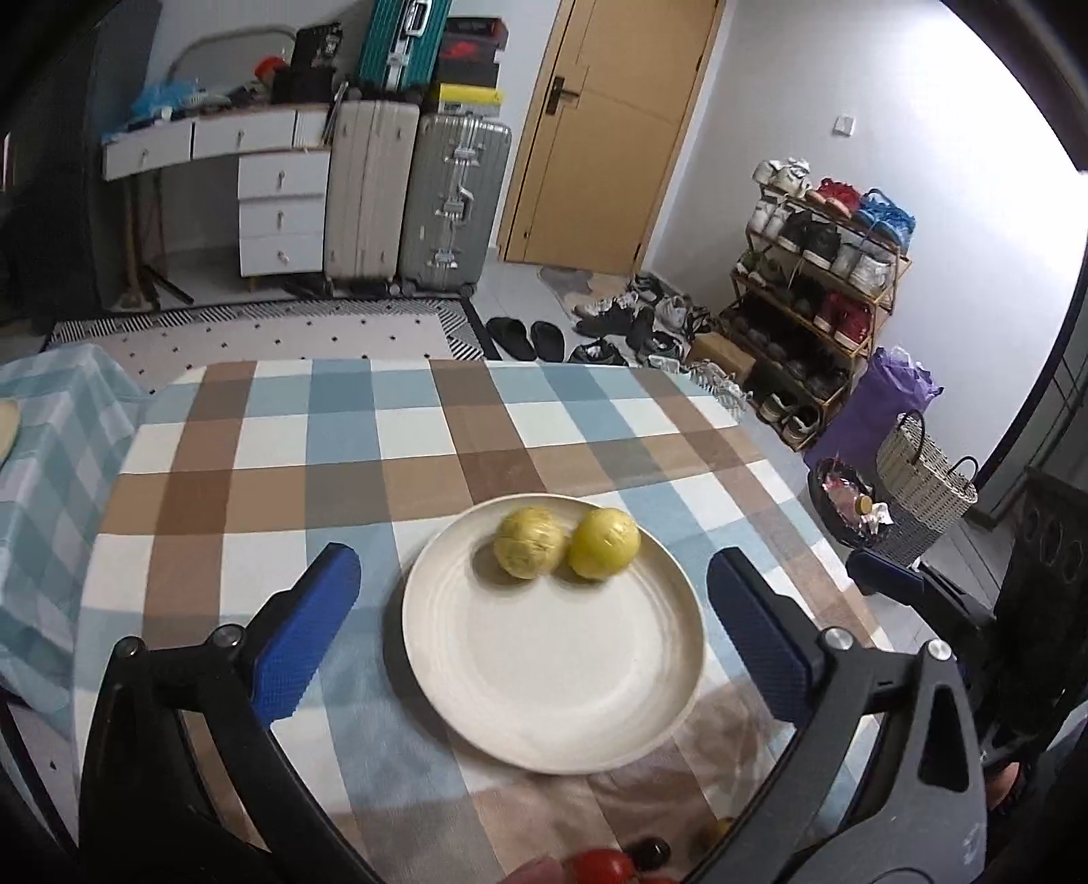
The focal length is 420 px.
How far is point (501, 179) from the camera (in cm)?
138.5
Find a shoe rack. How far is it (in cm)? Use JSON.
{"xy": [851, 357], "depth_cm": 115.2}
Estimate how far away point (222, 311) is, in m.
1.216
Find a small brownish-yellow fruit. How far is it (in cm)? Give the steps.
Position in the image: (530, 541)
Edge pixels: (497, 561), (560, 525)
Span in the image = sqrt((560 - 497)^2 + (561 - 525)^2) = 73 px
True span: about 4.6 cm
Distance from the camera = focal length * true span / span in the image = 420 * 4.6 / 73 = 26.5 cm
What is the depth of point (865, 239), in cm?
101.8
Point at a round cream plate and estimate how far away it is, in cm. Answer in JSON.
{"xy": [561, 673], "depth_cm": 22.7}
